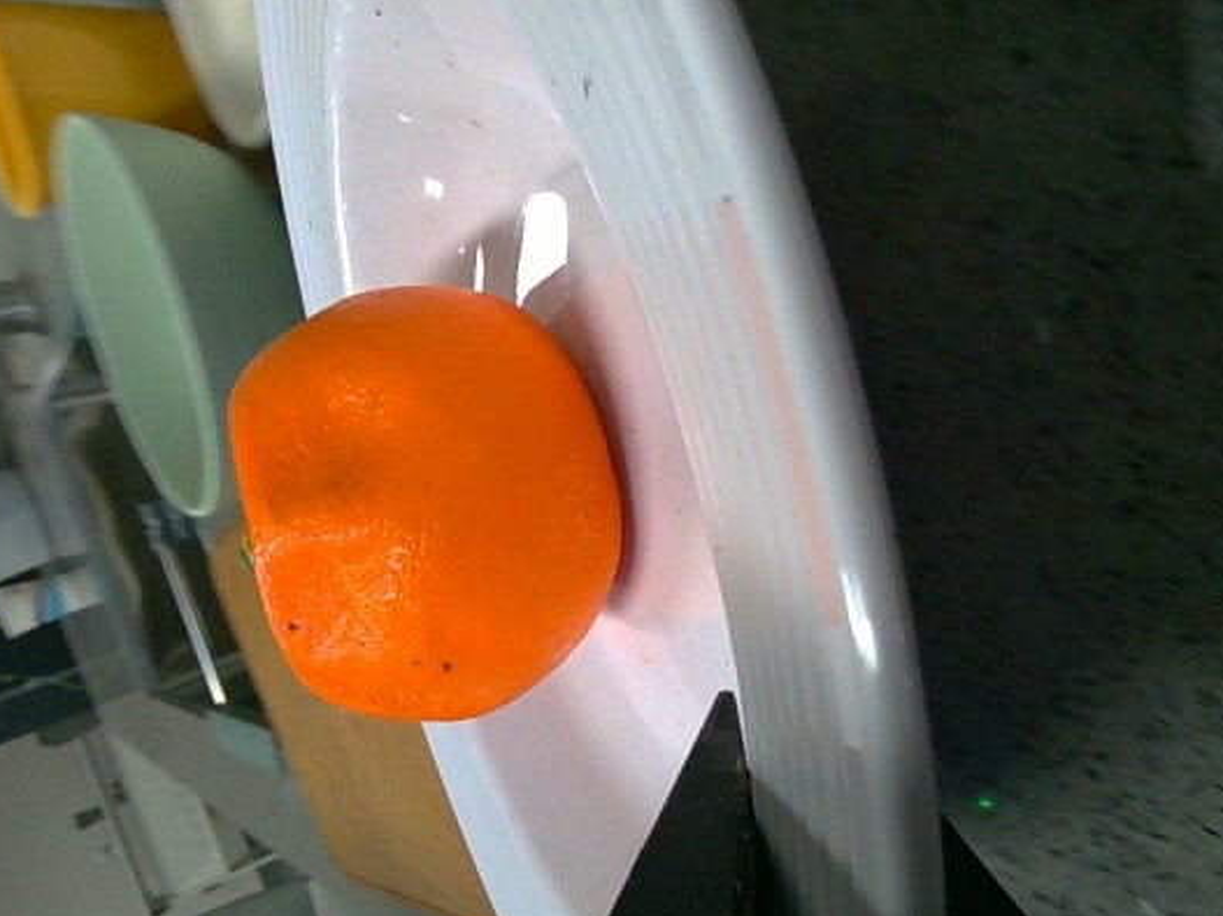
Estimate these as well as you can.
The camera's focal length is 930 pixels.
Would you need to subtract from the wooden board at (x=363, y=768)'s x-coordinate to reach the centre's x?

no

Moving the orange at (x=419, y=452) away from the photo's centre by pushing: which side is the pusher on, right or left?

right

